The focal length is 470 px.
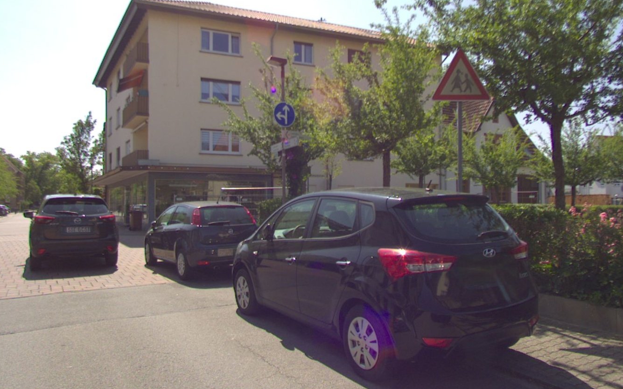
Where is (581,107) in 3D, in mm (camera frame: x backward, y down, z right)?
(-6453, -1155, 3658)

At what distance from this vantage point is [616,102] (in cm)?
658

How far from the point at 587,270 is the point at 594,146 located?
61.3 feet

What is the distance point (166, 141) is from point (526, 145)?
17737 mm

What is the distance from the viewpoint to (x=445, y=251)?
367 centimetres

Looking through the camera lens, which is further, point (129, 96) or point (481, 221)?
point (129, 96)

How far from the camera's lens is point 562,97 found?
5.71m

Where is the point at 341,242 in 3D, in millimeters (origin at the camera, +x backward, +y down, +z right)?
(-4415, 445, 283)

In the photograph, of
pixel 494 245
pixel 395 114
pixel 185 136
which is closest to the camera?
pixel 494 245

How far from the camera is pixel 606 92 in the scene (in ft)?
19.7

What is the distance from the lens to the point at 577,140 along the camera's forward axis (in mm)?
21545

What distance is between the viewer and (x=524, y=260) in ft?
13.3

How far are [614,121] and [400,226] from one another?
4120mm

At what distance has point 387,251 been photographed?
3.78 meters

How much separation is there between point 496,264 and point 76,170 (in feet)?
128

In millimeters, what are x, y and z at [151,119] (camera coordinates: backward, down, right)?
(-24882, -3952, -8643)

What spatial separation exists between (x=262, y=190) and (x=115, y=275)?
73.1 feet

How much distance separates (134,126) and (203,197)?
325 inches

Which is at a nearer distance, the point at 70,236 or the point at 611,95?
the point at 611,95

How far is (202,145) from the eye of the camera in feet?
86.3

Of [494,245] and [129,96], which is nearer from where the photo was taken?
[494,245]

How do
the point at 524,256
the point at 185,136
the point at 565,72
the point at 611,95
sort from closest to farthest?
the point at 524,256, the point at 611,95, the point at 565,72, the point at 185,136

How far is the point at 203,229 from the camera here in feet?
29.0
